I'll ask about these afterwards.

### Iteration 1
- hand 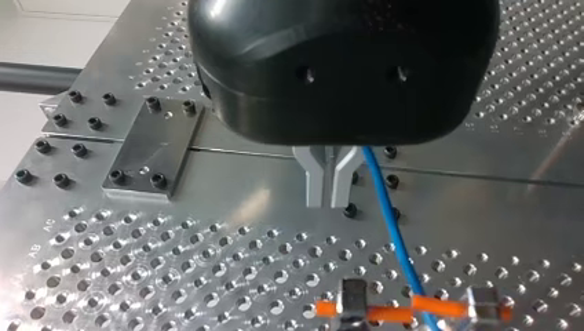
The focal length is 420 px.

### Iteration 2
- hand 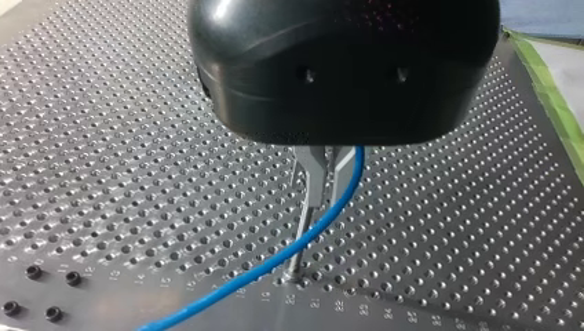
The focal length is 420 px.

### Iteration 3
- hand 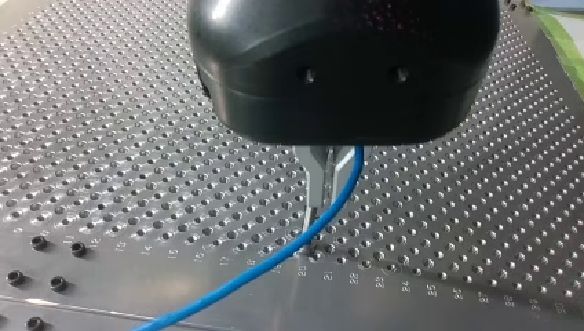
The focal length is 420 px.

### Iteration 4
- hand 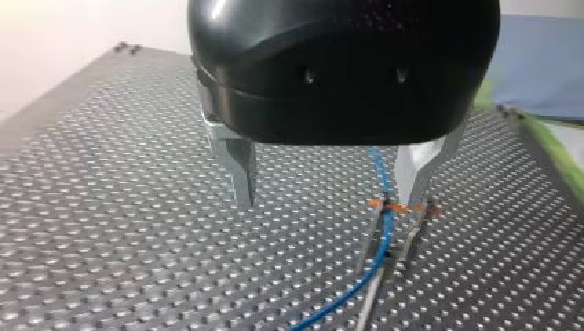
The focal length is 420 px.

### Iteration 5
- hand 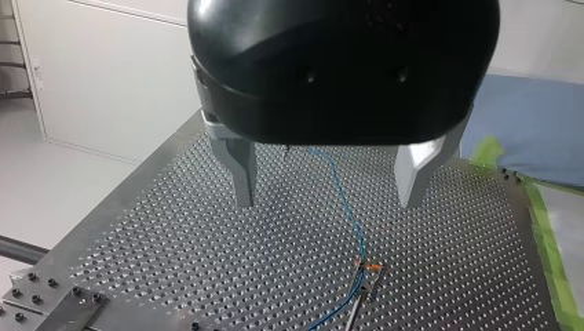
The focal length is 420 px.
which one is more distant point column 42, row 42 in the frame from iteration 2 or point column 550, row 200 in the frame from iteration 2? Point column 42, row 42 in the frame from iteration 2.
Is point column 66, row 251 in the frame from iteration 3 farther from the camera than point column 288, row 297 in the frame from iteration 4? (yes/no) No.
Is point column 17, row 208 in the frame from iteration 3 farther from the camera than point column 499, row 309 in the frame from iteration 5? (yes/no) No.
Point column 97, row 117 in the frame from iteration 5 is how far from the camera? 72.9 in.
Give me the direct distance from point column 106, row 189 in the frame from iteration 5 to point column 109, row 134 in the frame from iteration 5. 10.1 in.
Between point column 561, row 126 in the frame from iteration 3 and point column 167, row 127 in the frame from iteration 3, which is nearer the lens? Point column 167, row 127 in the frame from iteration 3.
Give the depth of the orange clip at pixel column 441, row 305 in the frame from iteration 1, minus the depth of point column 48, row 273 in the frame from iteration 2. -9.2 in.
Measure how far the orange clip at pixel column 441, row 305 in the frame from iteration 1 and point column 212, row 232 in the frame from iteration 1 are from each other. 8.5 in.
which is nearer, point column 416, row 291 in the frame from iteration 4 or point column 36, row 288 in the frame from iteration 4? Point column 36, row 288 in the frame from iteration 4.
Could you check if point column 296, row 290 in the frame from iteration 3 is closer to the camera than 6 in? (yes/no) No.
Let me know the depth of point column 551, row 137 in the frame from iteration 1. 13.7 in.
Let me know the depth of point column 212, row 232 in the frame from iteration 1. 11.3 in.
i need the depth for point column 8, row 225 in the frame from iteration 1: 11.3 in.
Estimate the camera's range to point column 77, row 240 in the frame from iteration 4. 15.8 in.
